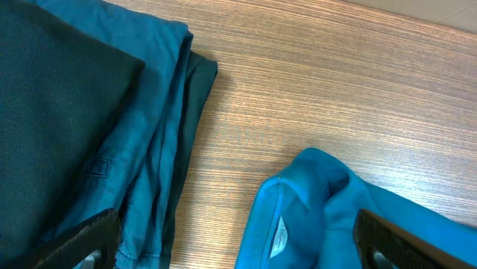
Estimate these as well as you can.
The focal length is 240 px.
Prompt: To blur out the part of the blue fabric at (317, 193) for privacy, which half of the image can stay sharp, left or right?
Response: Left.

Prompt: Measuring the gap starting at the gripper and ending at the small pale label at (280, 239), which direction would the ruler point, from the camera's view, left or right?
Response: Right.

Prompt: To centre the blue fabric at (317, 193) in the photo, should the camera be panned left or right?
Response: Right.

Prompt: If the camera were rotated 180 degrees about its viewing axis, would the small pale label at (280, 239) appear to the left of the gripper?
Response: Yes.

